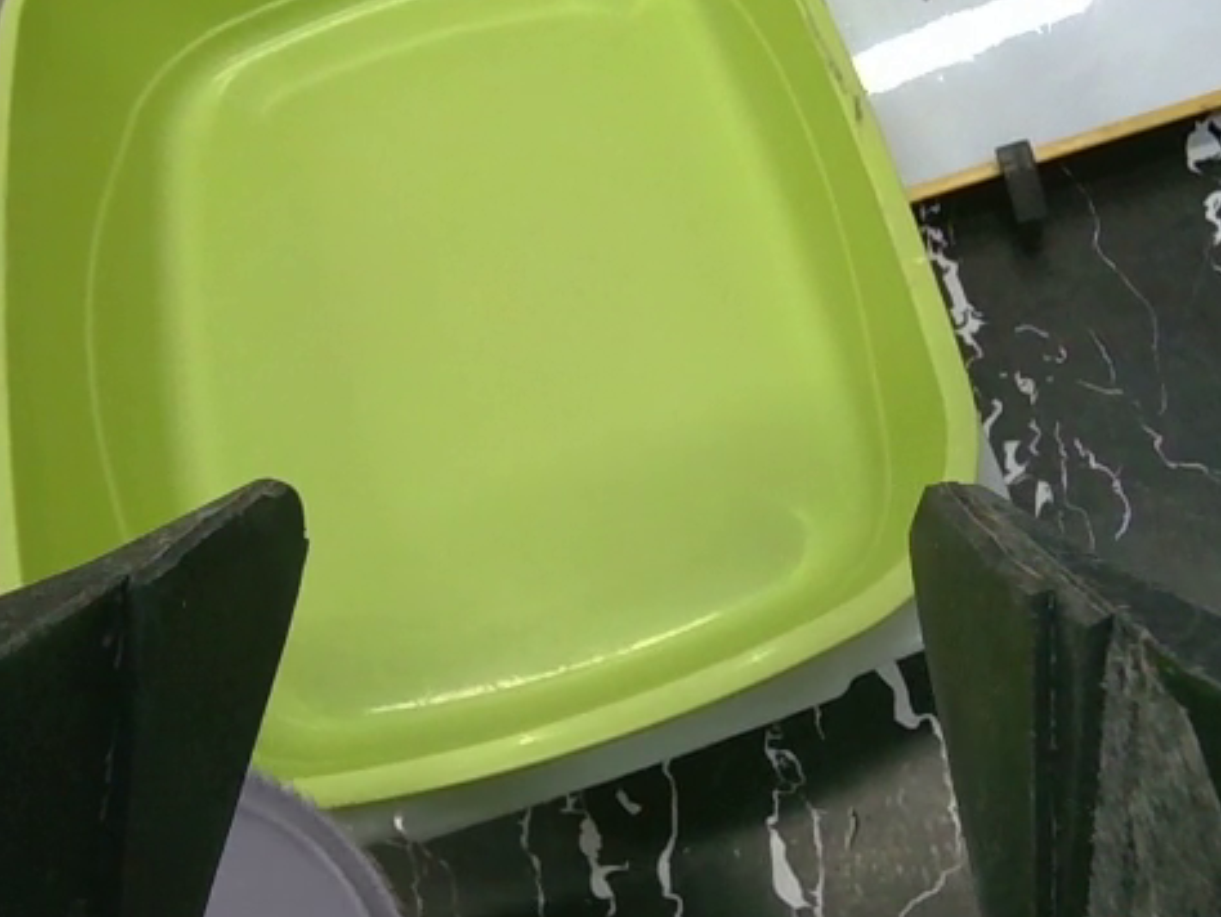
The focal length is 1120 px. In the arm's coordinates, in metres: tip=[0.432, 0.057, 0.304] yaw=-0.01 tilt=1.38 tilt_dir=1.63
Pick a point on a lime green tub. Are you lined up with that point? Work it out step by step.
Lime green tub: at (457, 253)
Spot straight below the gripper: (928, 791)
Gap right in the picture ~ -0.141 m
Gap up in the picture ~ 0.192 m
Picture right, in the arm's axes = (cos(yaw), sin(yaw)) = (cos(-0.01), sin(-0.01)) = (1.000, -0.010)
Picture up, in the arm's axes = (-sin(yaw), cos(yaw)) = (0.010, 1.000)
Move = gap right * picture right + gap up * picture up = -0.141 * (1.000, -0.010) + 0.192 * (0.010, 1.000) = (-0.139, 0.193) m
Goal = tip + move = (0.432, 0.057) + (-0.139, 0.193) = (0.293, 0.250) m
Distance to move = sqrt((-0.139)**2 + 0.193**2) = 0.238 m
Lined up (within 0.02 m)? 0.238 >= 0.02, so no
